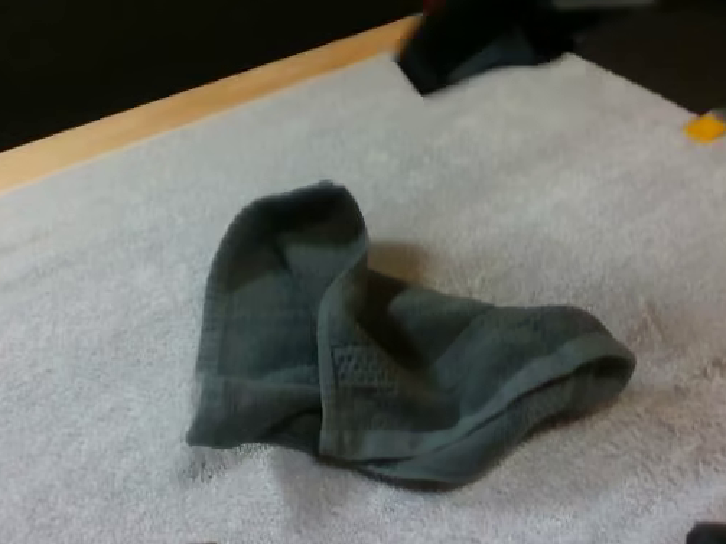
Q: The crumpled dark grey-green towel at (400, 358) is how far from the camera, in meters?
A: 0.506 m or so.
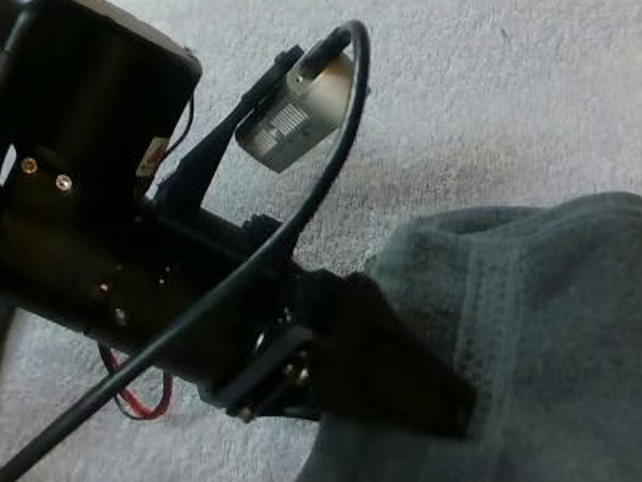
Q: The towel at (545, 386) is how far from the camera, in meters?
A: 0.383 m or so.
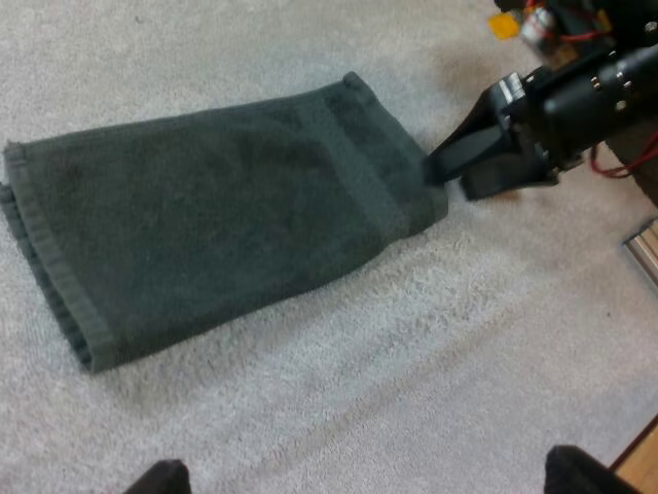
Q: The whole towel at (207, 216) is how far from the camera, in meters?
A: 0.385 m or so.
